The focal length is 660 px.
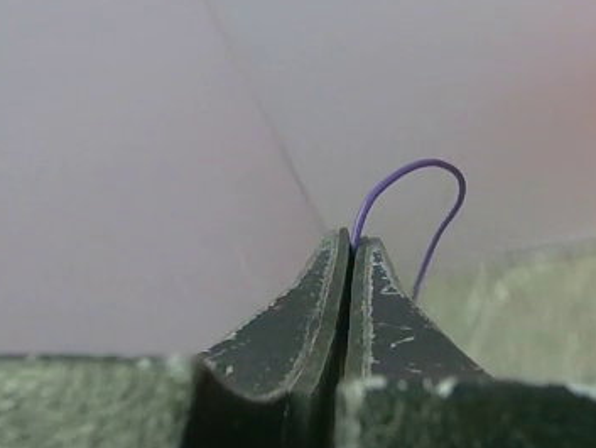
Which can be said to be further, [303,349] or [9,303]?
[9,303]

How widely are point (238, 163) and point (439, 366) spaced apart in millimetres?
523

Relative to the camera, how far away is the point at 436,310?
28.61 inches

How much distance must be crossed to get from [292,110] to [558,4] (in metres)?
0.272

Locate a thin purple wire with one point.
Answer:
(429,163)

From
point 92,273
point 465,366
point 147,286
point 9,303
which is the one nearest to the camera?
point 465,366

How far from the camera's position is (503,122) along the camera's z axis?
0.630 m

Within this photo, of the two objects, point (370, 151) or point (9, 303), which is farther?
point (370, 151)

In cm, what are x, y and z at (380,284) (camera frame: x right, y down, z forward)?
(1.4, 1.0, 11.0)

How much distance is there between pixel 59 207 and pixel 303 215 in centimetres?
34.0

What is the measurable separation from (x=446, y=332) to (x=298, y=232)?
19.1cm

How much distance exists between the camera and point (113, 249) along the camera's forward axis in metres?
0.428

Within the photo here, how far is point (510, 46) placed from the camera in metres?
0.577

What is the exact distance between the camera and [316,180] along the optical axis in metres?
0.717

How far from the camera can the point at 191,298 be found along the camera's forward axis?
494 millimetres

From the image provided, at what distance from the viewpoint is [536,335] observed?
25.49 inches

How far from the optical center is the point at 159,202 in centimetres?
47.8

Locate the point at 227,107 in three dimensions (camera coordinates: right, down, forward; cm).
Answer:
(-6.1, -10.3, 58.9)
